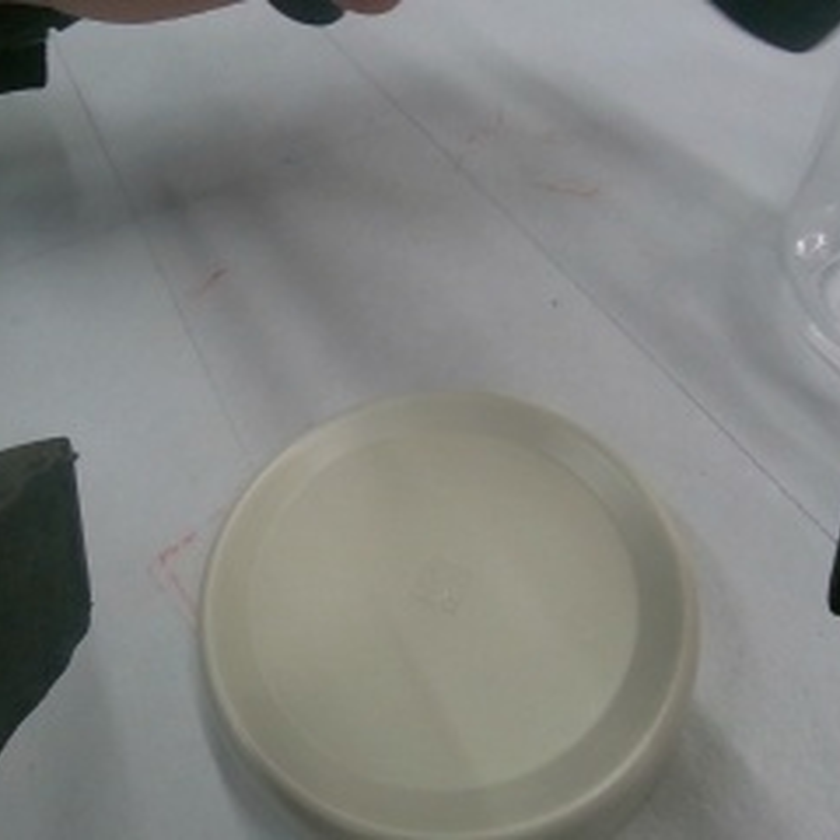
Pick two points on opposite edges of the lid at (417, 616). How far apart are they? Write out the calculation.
Actual size ≈ 7.8 cm
Opposite edges: (204, 616), (694, 616)
Size in pixels = 694 - 204 = 490 px
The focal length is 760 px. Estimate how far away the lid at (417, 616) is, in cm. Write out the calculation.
Distance = focal length * actual size / size in pixels = 760 * 7.8 / 490 = 12.1 cm
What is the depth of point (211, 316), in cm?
19.7
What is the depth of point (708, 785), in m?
0.12
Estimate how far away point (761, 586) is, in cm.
13.9
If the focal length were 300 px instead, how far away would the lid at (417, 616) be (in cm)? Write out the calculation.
Distance = focal length * actual size / size in pixels = 300 * 7.8 / 490 = 4.8 cm
